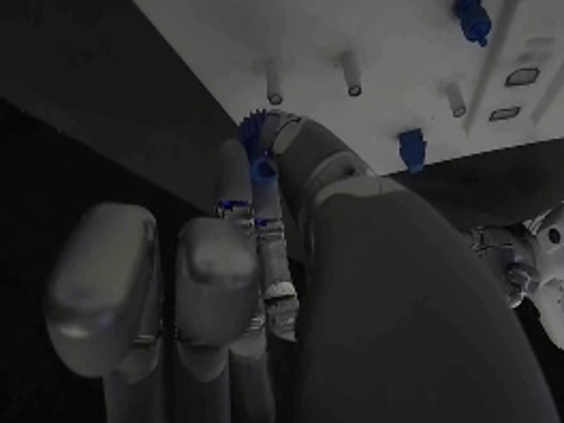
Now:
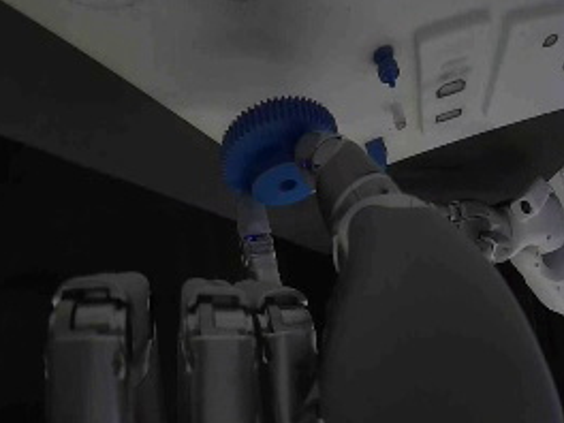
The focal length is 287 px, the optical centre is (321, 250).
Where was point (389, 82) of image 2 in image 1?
[479, 39]
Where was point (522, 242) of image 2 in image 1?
[547, 275]
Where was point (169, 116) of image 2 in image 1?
[145, 33]
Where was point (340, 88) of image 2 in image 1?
[399, 41]
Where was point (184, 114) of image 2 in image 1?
[168, 32]
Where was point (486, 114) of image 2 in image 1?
[536, 121]
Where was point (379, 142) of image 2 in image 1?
[416, 134]
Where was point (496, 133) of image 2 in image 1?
[530, 148]
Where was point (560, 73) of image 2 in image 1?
out of view
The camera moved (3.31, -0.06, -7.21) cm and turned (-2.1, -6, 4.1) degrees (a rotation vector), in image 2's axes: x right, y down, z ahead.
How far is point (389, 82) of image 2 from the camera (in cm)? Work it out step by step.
Match in image 1: (479, 39)
Lens distortion: too large to triangulate
Estimated depth: about 16.9 cm
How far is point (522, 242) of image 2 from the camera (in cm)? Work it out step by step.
Match in image 1: (547, 275)
Lens distortion: too large to triangulate
Estimated depth: about 34.6 cm
